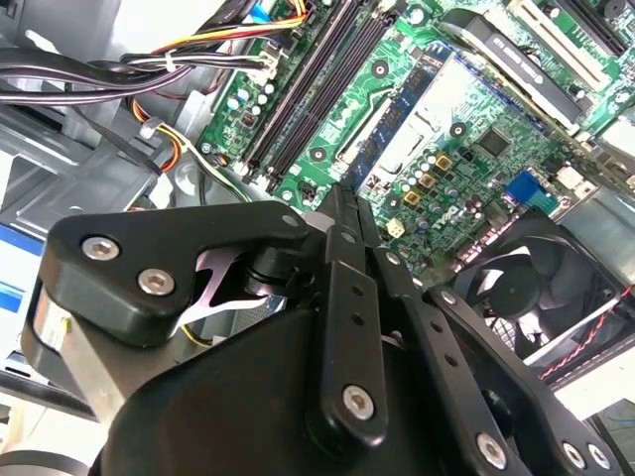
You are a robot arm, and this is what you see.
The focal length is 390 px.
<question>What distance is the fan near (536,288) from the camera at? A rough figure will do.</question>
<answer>Depth: 24 cm.</answer>
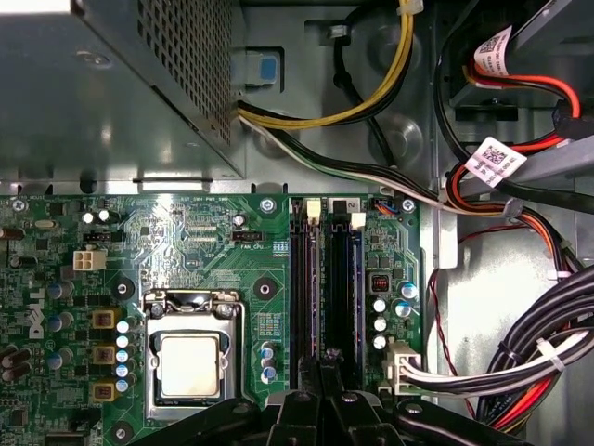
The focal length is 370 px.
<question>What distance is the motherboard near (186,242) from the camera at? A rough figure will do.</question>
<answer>Depth: 19 cm.</answer>
